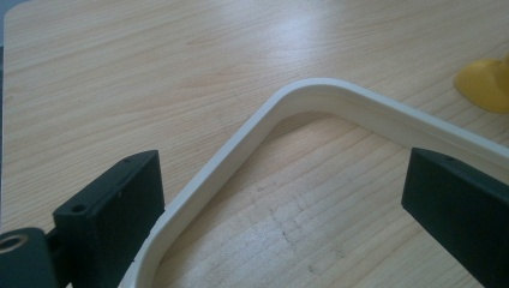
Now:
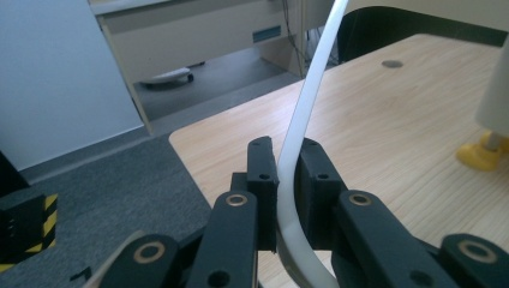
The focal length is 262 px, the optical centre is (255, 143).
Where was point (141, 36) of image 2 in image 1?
out of view
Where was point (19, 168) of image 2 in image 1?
out of view
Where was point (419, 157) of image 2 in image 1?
[390, 78]
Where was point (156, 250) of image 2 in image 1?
on the gripper
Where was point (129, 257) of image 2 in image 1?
on the gripper
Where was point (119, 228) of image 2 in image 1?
hidden
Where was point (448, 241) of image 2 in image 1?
on the gripper
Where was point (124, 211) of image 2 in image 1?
hidden
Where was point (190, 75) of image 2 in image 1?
out of view
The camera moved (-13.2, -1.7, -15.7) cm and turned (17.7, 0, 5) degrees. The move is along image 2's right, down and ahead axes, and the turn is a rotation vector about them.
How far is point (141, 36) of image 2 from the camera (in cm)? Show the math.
Match in image 1: out of view, so can't triangulate
Depth by eye ≈ 129.3 cm
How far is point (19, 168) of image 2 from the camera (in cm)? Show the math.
Match in image 1: out of view, so can't triangulate
Depth by eye ≈ 128.6 cm
